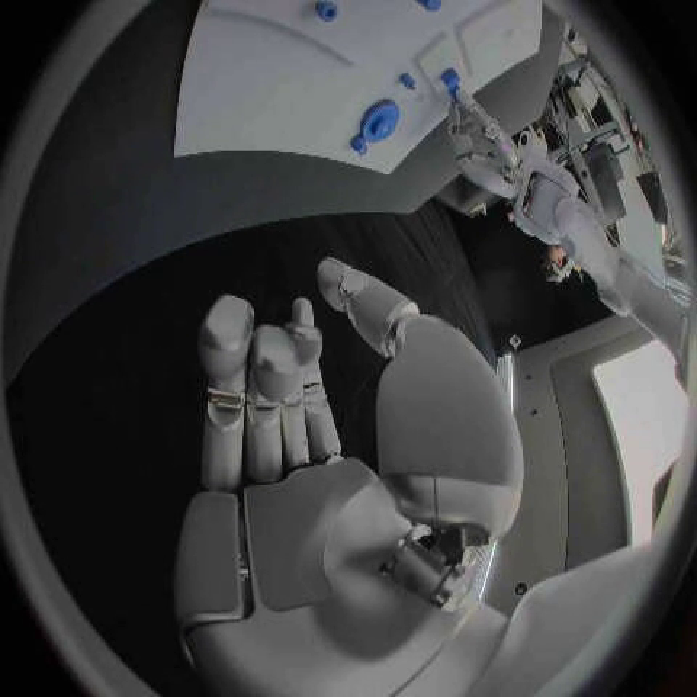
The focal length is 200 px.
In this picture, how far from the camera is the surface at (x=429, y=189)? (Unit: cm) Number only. 58.7
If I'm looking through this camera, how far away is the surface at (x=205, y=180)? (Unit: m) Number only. 0.151
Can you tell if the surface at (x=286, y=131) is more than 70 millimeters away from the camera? Yes.
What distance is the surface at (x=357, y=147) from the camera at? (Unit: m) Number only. 0.222
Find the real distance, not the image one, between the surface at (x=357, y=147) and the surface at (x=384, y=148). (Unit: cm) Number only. 8.7
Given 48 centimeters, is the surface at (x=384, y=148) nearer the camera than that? Yes.
